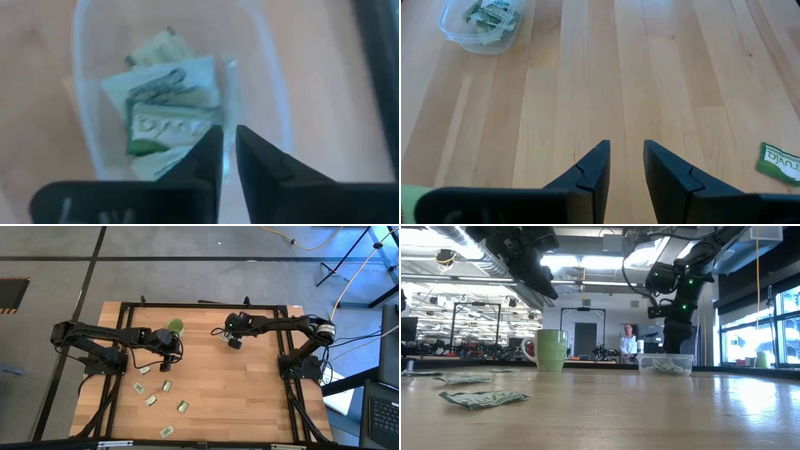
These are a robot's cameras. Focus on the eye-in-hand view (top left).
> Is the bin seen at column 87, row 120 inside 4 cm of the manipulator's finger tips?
no
